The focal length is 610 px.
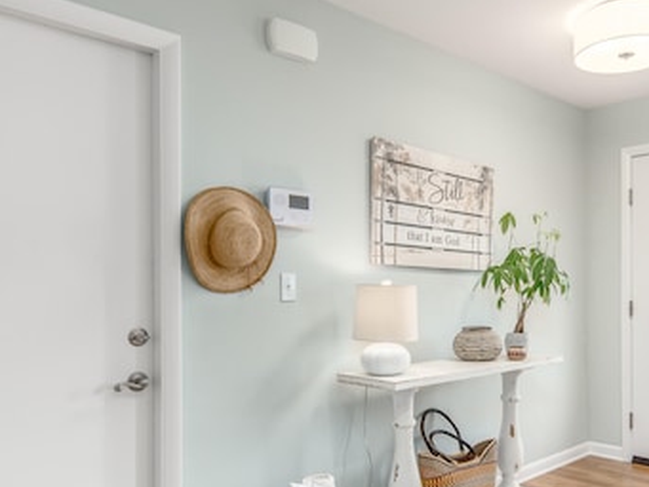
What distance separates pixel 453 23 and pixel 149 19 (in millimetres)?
1394

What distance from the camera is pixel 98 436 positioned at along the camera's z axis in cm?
205

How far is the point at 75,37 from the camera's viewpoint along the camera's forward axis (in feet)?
6.94

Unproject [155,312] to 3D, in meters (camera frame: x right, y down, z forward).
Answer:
(-0.58, 0.25, 2.18)

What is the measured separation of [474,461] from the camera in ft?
8.73

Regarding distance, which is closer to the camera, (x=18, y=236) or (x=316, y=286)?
(x=18, y=236)

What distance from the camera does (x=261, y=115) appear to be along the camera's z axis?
2.46m

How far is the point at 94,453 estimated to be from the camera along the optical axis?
2.04 metres

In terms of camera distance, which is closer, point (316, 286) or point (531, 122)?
point (316, 286)

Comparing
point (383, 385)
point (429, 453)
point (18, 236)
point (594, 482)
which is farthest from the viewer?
point (594, 482)

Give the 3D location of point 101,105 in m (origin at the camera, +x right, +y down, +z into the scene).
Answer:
(-0.72, -0.45, 2.15)

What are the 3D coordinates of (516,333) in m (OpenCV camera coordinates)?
(1.00, 0.47, 3.02)

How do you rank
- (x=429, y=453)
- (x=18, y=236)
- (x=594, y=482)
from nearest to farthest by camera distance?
1. (x=18, y=236)
2. (x=429, y=453)
3. (x=594, y=482)

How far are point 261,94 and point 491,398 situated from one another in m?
2.05

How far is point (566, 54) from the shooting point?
316 centimetres

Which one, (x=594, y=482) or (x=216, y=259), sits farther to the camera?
(x=594, y=482)

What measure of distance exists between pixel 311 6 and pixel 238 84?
535 millimetres

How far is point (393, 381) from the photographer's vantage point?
2303mm

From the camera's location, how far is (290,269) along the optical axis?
248 centimetres

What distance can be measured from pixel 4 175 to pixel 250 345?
0.96 meters

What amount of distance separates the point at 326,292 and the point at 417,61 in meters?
1.29

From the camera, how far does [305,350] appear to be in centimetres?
250

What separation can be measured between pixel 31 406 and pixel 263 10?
1656mm
